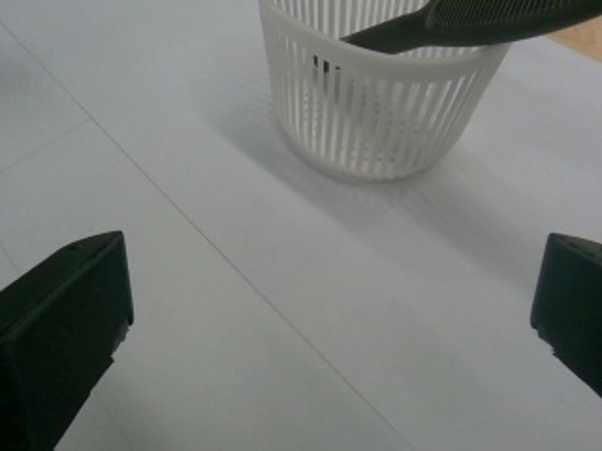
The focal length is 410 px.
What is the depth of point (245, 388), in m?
0.196
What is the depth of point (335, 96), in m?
0.205
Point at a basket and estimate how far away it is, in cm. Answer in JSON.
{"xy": [375, 108], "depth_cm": 19.9}
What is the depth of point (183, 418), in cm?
19.1
